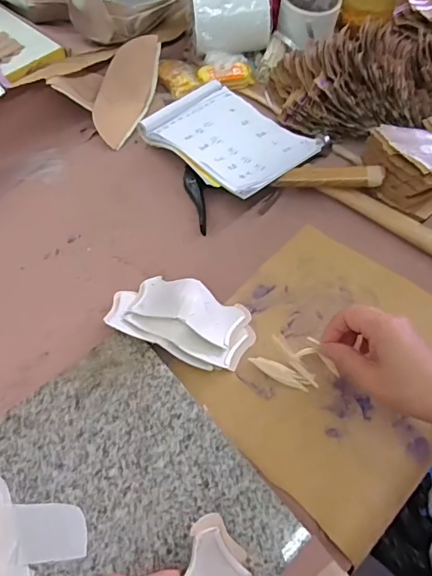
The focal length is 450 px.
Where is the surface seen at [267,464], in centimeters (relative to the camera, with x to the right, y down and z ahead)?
(4.5, 15.6, 40.7)

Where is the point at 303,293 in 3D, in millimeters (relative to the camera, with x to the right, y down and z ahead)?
(96, 5, 497)

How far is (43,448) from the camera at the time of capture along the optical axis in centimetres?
39.5

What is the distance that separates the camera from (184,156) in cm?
55.3

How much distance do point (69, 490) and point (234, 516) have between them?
0.137m

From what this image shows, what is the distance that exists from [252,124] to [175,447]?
41.6 centimetres

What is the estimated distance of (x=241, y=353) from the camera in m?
0.457

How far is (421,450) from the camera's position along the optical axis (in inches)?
16.04

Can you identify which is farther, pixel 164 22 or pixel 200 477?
pixel 164 22

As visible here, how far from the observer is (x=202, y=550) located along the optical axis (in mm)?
320

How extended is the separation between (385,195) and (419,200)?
0.039 metres

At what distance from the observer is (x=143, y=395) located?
41.8cm

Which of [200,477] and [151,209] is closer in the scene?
[200,477]

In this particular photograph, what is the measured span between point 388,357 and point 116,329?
24.7 cm

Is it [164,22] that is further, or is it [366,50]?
[164,22]

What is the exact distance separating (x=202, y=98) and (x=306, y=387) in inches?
16.41

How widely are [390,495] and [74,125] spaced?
1.935ft

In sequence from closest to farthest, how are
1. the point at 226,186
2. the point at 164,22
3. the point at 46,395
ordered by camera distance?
the point at 46,395 → the point at 226,186 → the point at 164,22

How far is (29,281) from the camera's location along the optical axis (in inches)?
20.20

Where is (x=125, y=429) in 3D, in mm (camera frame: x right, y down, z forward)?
(-80, 124, 402)

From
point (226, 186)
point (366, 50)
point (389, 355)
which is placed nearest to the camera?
point (389, 355)

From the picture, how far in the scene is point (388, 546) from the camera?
0.571 meters

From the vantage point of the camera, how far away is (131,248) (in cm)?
52.9
